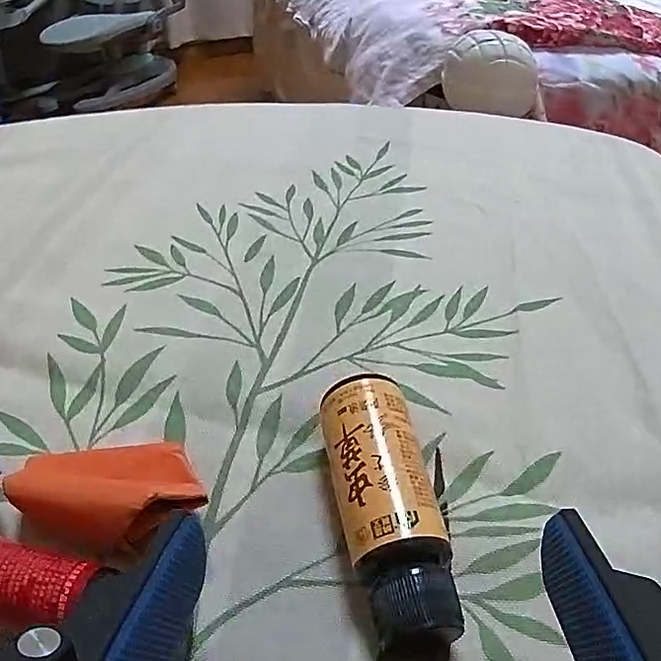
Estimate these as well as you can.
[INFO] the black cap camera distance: 12.3 centimetres
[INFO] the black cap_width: 1.9 centimetres
